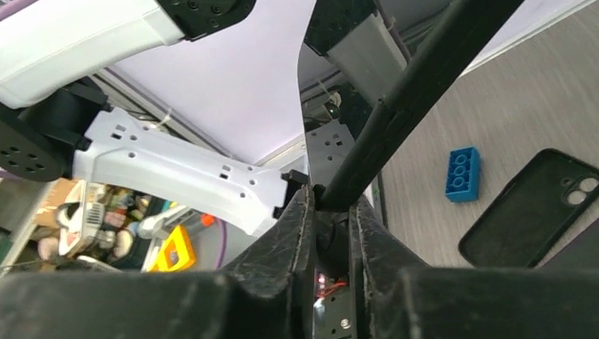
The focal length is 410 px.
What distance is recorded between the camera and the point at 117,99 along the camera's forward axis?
713 mm

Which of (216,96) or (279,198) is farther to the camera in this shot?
(216,96)

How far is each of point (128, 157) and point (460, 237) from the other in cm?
35.0

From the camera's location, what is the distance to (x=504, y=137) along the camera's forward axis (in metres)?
0.48

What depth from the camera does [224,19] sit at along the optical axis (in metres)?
0.26

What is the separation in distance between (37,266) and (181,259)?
2559 mm

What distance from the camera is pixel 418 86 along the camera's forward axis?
0.272 ft

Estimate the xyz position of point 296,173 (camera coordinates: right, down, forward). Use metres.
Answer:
(-0.002, 0.004, 0.471)

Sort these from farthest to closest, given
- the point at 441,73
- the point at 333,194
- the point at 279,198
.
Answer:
the point at 279,198 > the point at 333,194 > the point at 441,73

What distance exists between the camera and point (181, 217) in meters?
0.88

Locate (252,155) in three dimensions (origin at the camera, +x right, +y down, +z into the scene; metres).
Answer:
(-0.091, -0.029, 0.840)

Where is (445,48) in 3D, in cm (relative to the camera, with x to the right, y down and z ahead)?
(2.7, -2.3, 7.4)

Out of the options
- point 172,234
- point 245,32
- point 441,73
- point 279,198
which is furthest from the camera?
point 172,234

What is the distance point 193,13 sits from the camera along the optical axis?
0.831 ft

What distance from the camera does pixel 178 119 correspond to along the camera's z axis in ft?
2.51

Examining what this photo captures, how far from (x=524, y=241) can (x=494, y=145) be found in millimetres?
138

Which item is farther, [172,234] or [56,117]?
[172,234]

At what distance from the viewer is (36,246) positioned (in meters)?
3.04

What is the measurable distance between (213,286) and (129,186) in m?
0.41

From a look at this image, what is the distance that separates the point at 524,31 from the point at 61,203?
9.979 ft

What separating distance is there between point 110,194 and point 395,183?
269.5cm

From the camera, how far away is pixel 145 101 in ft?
2.38

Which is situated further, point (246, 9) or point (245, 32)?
point (245, 32)
